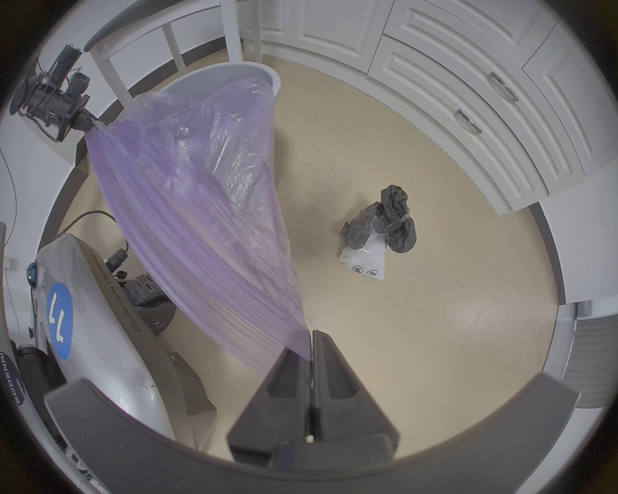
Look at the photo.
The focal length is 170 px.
A string stretched from point (x=216, y=348) to point (x=354, y=143) would measure 64.0 cm.
Along the camera's viewing axis, point (x=216, y=348) is 29.8 cm out.
Depth-wise, point (x=422, y=186) exceeds point (x=387, y=285) by 7.4 cm.
The camera sees point (x=325, y=179) at a depth of 40.1 cm.
Along the camera's viewing axis, point (x=289, y=235) is 36.0 cm out.
Measured from the camera, point (x=354, y=143) is 44.0 cm away.
